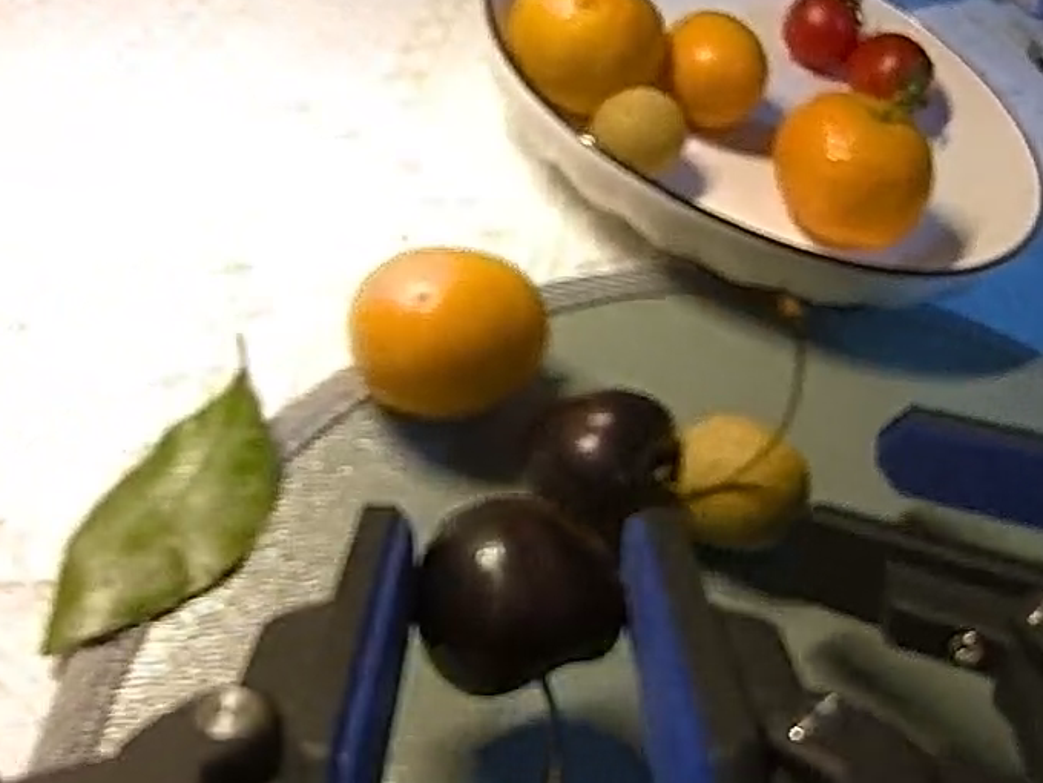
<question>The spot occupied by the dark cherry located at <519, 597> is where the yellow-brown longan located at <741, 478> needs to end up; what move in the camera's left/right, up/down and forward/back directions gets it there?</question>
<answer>left: 4.0 centimetres, down: 0.5 centimetres, back: 5.0 centimetres</answer>
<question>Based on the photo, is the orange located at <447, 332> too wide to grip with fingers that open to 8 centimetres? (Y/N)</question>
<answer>N</answer>
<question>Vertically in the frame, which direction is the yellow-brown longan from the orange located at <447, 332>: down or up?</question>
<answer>down</answer>
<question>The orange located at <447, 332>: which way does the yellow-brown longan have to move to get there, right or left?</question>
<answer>left</answer>
